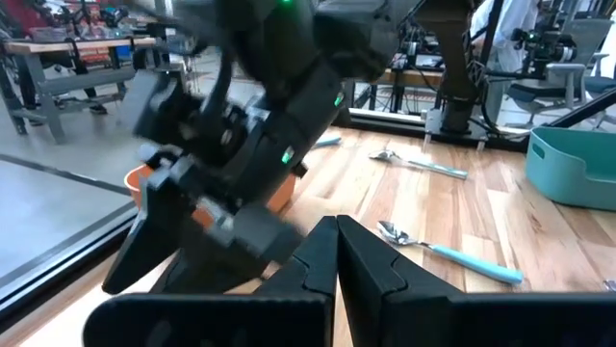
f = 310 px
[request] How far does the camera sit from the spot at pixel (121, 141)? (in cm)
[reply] The depth is 298.1 centimetres.
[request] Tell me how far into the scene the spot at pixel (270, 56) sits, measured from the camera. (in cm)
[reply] The spot at pixel (270, 56) sits about 18.0 centimetres away.
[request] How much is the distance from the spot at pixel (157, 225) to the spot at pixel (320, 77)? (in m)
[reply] ~0.151 metres
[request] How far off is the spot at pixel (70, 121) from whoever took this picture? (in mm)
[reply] Estimated at 3418 millimetres.
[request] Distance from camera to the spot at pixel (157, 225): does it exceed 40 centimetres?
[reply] Nope
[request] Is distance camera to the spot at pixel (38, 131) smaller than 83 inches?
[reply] Nope
